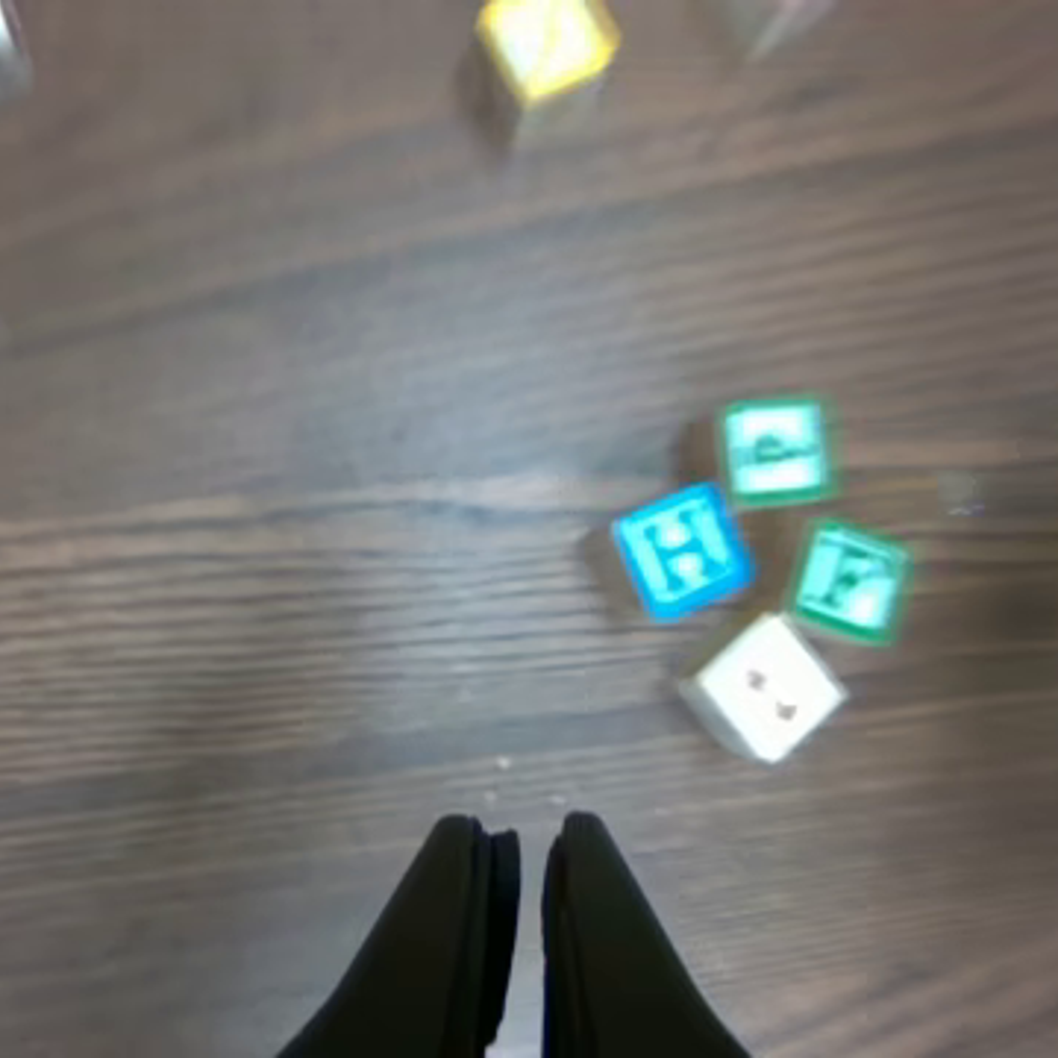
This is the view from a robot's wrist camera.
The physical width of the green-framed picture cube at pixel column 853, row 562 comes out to 3 cm.
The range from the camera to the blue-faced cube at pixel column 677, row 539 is 26 cm.
